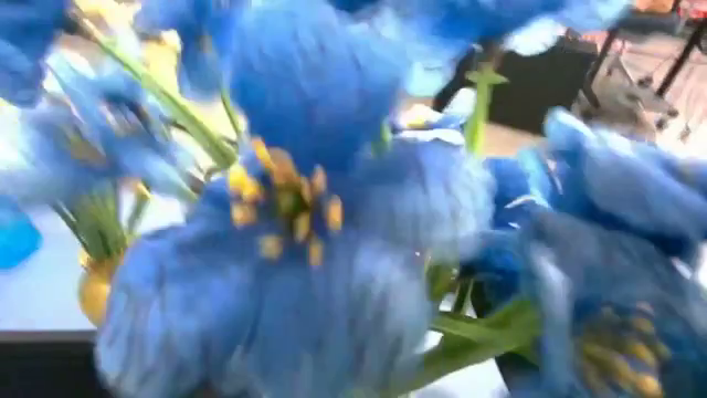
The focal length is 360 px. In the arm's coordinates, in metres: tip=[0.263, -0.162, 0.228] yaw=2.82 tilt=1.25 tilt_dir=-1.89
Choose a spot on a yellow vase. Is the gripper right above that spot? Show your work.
Yellow vase: pixel (99, 269)
Spot straight below the gripper: (387, 256)
Offset right in the image ≈ -0.186 m
Offset up in the image ≈ 0.088 m, after correcting for the viewing angle (in raw pixels, the point is below the landing spot)
Image right, in the arm's axes = (cos(yaw), sin(yaw)) = (cos(2.82), sin(2.82)) = (-0.949, 0.316)
Image up, in the arm's axes = (-sin(yaw), cos(yaw)) = (-0.316, -0.949)
Move = offset right × image right + offset up × image up = -0.186 × (-0.949, 0.316) + 0.088 × (-0.316, -0.949) = (0.149, -0.142) m
New position = tip + move = (0.263, -0.162) + (0.149, -0.142) = (0.412, -0.304) m
Length of the move = √(0.149² + (-0.142)²) = 0.206 m
Lined up (within 0.02 m)? 0.206 ≥ 0.02, so no
